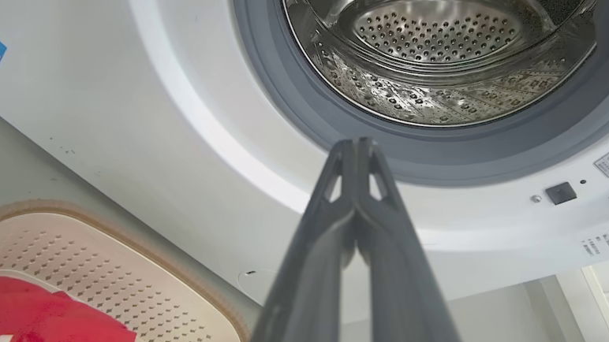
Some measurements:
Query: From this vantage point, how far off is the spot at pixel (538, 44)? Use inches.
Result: 23.9 in.
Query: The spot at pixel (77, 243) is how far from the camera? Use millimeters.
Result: 405 mm.
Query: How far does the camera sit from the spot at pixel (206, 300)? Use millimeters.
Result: 438 mm.
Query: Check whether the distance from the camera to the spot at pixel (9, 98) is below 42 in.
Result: Yes.
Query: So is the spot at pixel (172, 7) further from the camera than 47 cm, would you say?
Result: No.
